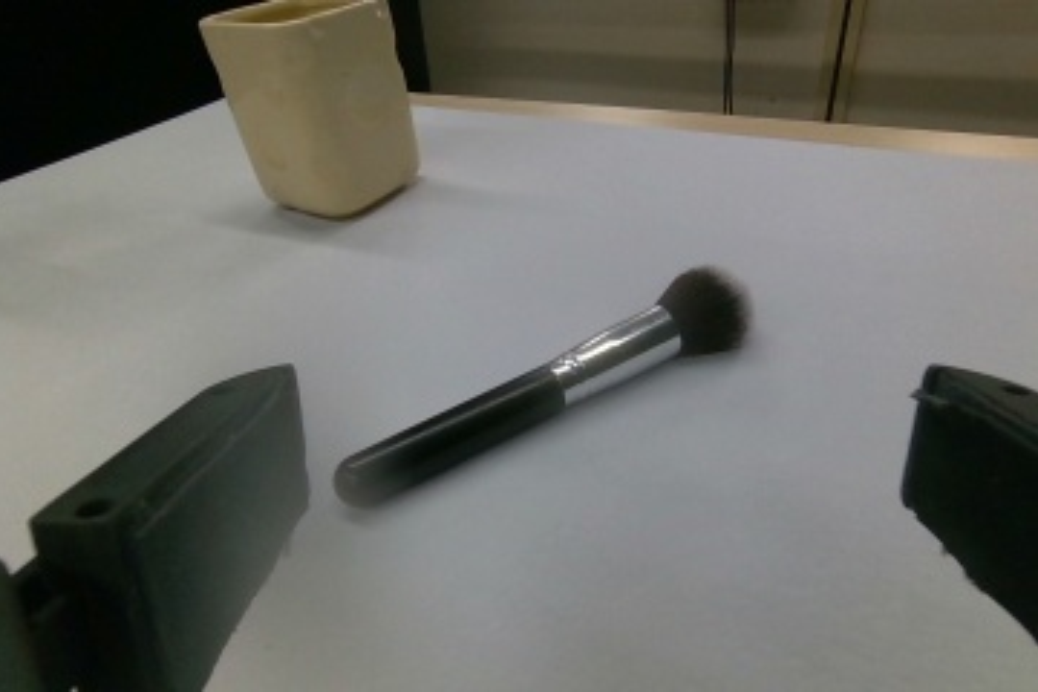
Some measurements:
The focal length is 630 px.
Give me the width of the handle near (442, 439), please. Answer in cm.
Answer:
1.7 cm.
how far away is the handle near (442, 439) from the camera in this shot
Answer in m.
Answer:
0.203 m.
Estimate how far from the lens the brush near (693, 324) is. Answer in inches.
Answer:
9.2 in.
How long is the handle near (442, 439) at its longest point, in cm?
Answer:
7.9 cm.
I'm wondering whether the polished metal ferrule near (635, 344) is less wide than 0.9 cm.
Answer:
No.
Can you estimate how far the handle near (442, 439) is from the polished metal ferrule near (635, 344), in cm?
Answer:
7.7 cm.
